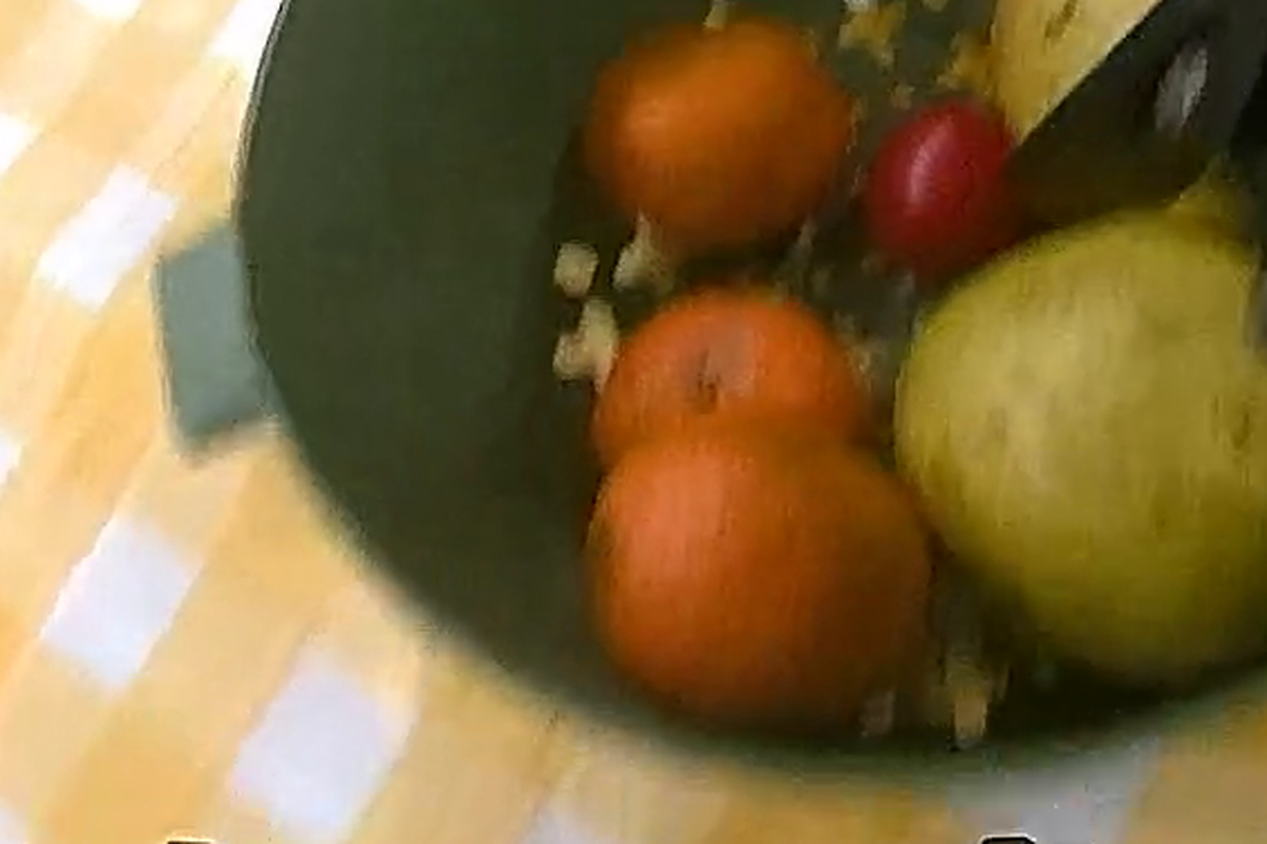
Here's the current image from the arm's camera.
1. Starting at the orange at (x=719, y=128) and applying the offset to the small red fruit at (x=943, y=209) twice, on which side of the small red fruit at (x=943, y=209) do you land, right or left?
Right
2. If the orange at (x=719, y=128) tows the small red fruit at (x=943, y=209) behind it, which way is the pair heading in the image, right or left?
Left
